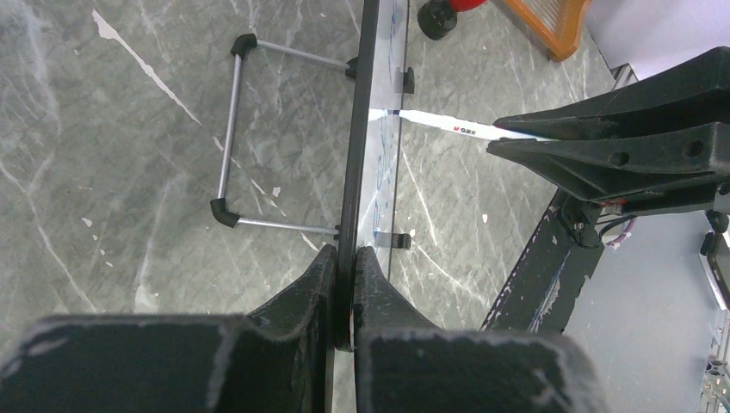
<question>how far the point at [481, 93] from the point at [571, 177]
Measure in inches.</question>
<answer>about 9.3 in</answer>
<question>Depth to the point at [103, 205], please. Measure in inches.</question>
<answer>about 9.5 in</answer>
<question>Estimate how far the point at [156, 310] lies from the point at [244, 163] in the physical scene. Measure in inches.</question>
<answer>about 4.8 in</answer>
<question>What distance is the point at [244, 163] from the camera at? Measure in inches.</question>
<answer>about 11.5 in</answer>
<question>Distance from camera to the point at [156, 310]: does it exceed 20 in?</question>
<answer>nope</answer>
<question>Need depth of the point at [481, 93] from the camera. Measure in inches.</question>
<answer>about 17.6 in</answer>
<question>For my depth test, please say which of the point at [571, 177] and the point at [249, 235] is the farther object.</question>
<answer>the point at [249, 235]</answer>
